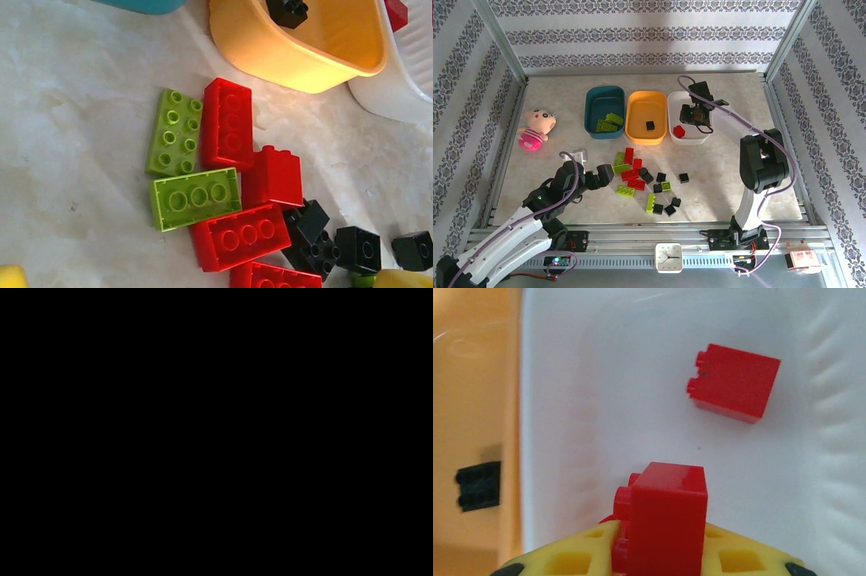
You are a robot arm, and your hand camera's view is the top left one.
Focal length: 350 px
In the approach direction, what's the distance between the fingertips and the loose legos at pixel (242, 240)?
109 mm.
Should the TCP slide left or right to align with the loose legos at pixel (242, 240)?
Right.
